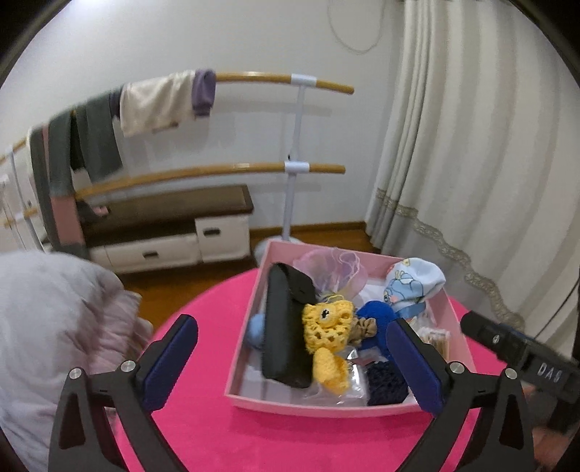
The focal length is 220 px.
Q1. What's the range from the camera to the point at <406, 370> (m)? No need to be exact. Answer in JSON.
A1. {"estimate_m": 0.08}

